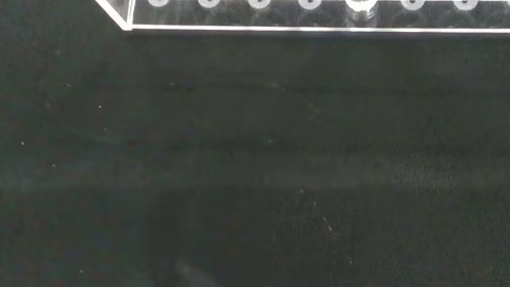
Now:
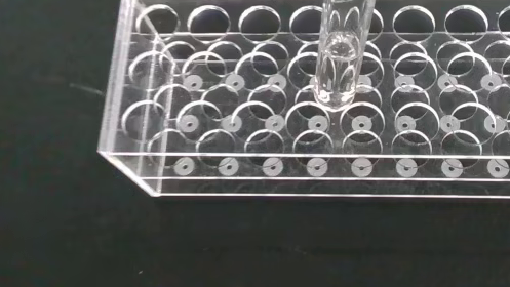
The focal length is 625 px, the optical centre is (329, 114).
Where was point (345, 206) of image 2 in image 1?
[341, 42]
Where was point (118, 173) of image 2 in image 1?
[86, 4]
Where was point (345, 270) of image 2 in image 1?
[339, 109]
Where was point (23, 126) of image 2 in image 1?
out of view
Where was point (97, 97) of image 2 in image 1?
out of view
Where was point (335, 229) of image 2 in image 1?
[329, 66]
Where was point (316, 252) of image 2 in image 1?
[308, 91]
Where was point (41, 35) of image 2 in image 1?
out of view
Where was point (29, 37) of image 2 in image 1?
out of view
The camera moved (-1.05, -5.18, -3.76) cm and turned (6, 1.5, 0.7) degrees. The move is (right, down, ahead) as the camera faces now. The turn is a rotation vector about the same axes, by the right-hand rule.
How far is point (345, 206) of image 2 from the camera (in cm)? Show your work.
Same point in image 1: (341, 42)
Lens distortion: small
With the camera's turn undone = (341, 42) rotated by (-6, -1.5, -0.7) degrees = (324, 108)
Disparity in y = 108 - 206 = -98 px
Pixels from centre = 108 - 114 = -6 px
Depth = (focal length · move down - pixels from centre · move ahead) / disparity = (625 · (-5.18) - (-6) · (-3.76)) / (-98) = (-3237.5 - 22.56) / (-98) = -3260.06 / (-98) = 33.3 cm
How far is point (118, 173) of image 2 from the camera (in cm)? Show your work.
Same point in image 1: (86, 4)
Lens distortion: small
With the camera's turn undone = (86, 4) rotated by (-6, -1.5, -0.7) degrees = (69, 73)
Disparity in y = 73 - 173 = -100 px
Pixels from centre = 73 - 114 = -41 px
Depth = (focal length · move down - pixels from centre · move ahead) / disparity = (625 · (-5.18) - (-41) · (-3.76)) / (-100) = (-3237.5 - 154.16) / (-100) = -3391.66 / (-100) = 33.9 cm
